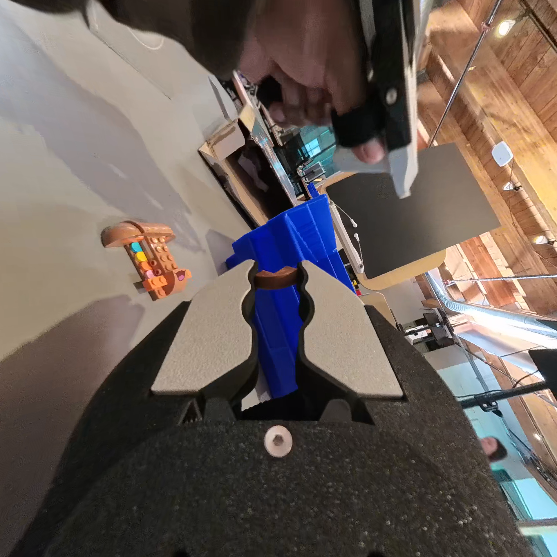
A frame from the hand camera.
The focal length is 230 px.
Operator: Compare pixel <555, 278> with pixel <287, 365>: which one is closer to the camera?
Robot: Pixel <287, 365>.
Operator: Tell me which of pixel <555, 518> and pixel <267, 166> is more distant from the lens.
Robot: Pixel <555, 518>.
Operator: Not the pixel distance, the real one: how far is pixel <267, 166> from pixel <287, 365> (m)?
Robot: 0.557 m.
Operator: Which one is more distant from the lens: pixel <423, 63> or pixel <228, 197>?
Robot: Pixel <423, 63>.
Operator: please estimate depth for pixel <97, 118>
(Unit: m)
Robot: 0.212 m.
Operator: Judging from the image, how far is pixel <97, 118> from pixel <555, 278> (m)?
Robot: 5.254 m.
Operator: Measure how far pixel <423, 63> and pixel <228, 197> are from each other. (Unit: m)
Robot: 5.612 m.
